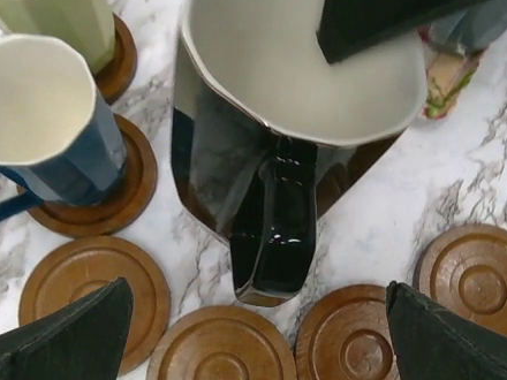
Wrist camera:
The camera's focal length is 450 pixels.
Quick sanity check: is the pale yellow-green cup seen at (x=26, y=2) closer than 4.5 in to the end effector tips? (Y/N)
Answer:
N
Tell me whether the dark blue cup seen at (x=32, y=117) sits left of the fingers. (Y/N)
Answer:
Y
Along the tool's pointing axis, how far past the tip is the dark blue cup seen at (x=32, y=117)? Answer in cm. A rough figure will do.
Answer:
14 cm
